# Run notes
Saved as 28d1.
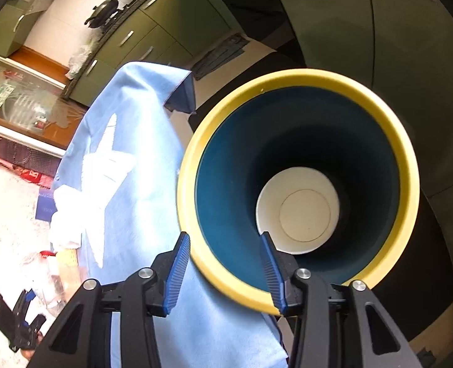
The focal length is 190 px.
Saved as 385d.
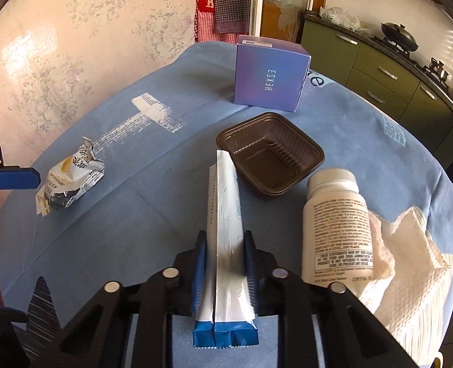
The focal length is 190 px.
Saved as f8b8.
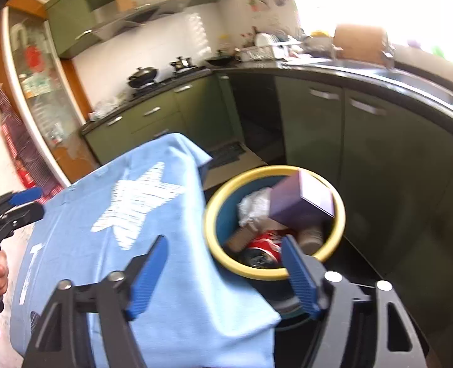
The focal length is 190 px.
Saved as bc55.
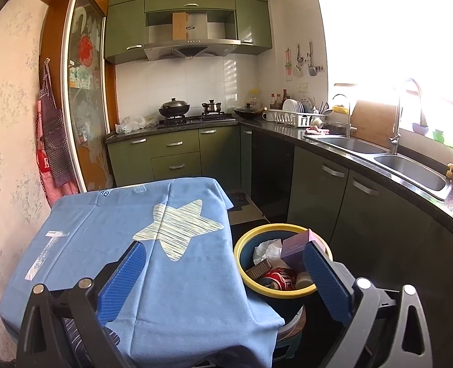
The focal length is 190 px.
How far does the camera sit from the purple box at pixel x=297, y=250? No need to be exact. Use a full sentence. The range from the camera to the purple box at pixel x=297, y=250 is 15 inches.
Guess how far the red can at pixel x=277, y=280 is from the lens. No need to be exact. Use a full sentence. Looking through the camera, the red can at pixel x=277, y=280 is about 14 inches away.
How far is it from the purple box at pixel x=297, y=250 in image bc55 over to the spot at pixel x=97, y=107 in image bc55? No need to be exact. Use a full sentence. As the crow flies, the purple box at pixel x=297, y=250 in image bc55 to the spot at pixel x=97, y=107 in image bc55 is 73 inches.
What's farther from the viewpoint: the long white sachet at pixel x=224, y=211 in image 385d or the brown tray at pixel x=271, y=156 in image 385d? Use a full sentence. Between the brown tray at pixel x=271, y=156 in image 385d and the long white sachet at pixel x=224, y=211 in image 385d, the one that lies farther from the camera is the brown tray.
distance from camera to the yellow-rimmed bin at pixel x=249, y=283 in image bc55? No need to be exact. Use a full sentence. Seen from the camera, the yellow-rimmed bin at pixel x=249, y=283 in image bc55 lies at a depth of 13 inches.
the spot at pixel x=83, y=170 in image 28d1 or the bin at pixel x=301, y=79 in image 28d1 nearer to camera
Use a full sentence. Looking at the spot at pixel x=83, y=170 in image 28d1 and the bin at pixel x=301, y=79 in image 28d1, the camera sits closer to the bin at pixel x=301, y=79 in image 28d1.
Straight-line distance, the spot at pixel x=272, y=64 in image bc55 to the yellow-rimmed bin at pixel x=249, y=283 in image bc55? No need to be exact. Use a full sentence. The 3D distance between the spot at pixel x=272, y=64 in image bc55 and the yellow-rimmed bin at pixel x=249, y=283 in image bc55 comes to 84 inches.
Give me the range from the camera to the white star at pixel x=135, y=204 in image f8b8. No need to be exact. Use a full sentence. The depth of the white star at pixel x=135, y=204 in image f8b8 is 13 inches.
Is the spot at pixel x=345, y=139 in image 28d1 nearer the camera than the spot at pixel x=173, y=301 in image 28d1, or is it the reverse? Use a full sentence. Of the two, the spot at pixel x=345, y=139 in image 28d1 and the spot at pixel x=173, y=301 in image 28d1, the one nearest the camera is the spot at pixel x=173, y=301 in image 28d1.
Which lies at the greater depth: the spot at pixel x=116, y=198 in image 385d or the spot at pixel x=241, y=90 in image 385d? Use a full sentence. Between the spot at pixel x=116, y=198 in image 385d and the spot at pixel x=241, y=90 in image 385d, the greater distance from the camera belongs to the spot at pixel x=241, y=90 in image 385d.
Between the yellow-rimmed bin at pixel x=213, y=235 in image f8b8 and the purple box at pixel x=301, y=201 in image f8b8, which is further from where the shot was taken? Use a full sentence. From the camera's viewpoint, the farther of the purple box at pixel x=301, y=201 in image f8b8 and the yellow-rimmed bin at pixel x=213, y=235 in image f8b8 is the yellow-rimmed bin.
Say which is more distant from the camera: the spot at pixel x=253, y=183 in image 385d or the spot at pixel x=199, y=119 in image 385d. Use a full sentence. From the camera's viewpoint, the farther of the spot at pixel x=253, y=183 in image 385d and the spot at pixel x=199, y=119 in image 385d is the spot at pixel x=199, y=119 in image 385d.
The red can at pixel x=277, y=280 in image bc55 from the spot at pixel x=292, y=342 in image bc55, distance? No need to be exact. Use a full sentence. In the real scene, the red can at pixel x=277, y=280 in image bc55 and the spot at pixel x=292, y=342 in image bc55 are separated by 17 inches, point to point.
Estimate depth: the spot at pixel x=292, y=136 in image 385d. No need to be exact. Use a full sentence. Relative to the camera, the spot at pixel x=292, y=136 in image 385d sits at a depth of 6 inches.
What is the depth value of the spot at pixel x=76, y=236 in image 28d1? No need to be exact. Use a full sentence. Relative to the camera, the spot at pixel x=76, y=236 in image 28d1 sits at a depth of 9 inches.
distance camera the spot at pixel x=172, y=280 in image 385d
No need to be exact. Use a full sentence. The spot at pixel x=172, y=280 in image 385d is at a depth of 3 inches.
